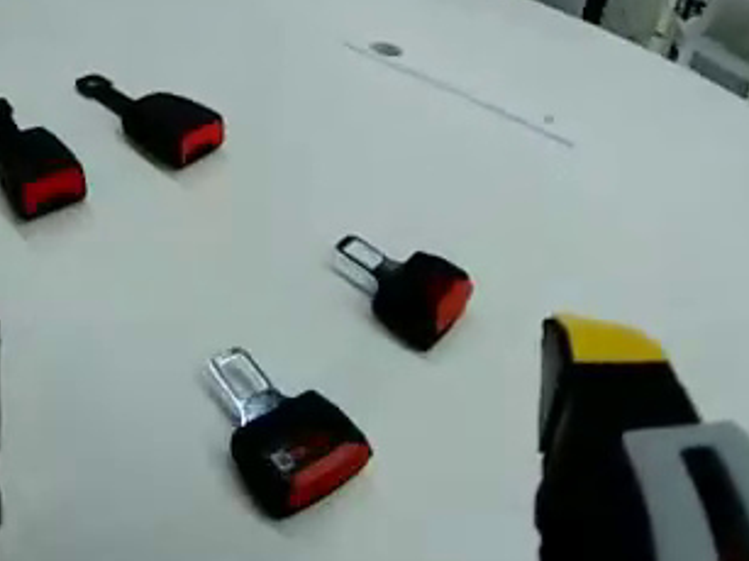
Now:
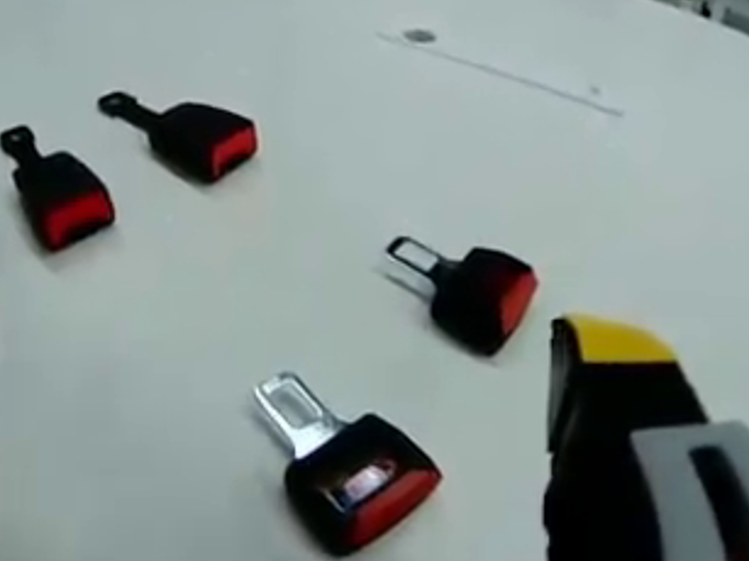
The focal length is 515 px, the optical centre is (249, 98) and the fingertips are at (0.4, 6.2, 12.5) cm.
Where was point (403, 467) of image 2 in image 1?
[339, 439]
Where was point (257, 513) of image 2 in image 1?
[203, 475]
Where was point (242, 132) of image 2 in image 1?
[211, 125]
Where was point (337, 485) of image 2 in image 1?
[279, 453]
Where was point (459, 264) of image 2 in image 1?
[402, 265]
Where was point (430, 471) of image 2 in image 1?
[362, 446]
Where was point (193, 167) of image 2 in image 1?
[163, 153]
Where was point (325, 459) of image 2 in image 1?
[268, 429]
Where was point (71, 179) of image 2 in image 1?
[47, 153]
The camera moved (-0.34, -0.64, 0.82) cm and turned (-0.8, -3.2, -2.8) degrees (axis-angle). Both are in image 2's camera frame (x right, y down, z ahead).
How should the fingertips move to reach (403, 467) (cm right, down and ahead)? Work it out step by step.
Match in image 1: (339, 439)
Lens distortion: too large to triangulate
Estimated depth ≈ 15.1 cm
Right of the camera ≈ 5.8 cm
Down from the camera ≈ 13.9 cm
Offset = (right, down, depth) − fingertips = (5.8, 13.9, 15.1) − (0.4, 6.2, 12.5) = (5.4, 7.7, 2.6) cm
If I closed now, would that point be between the fingertips? no
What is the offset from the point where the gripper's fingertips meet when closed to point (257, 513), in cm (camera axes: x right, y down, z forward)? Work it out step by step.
Match in image 1: (203, 475)
Lens distortion: too large to triangulate
Estimated depth ≈ 15.8 cm
Right of the camera ≈ 0.3 cm
Down from the camera ≈ 16.8 cm
Offset = (right, down, depth) − fingertips = (0.3, 16.8, 15.8) − (0.4, 6.2, 12.5) = (-0.1, 10.6, 3.3) cm
If I closed now, would that point be between the fingertips? no
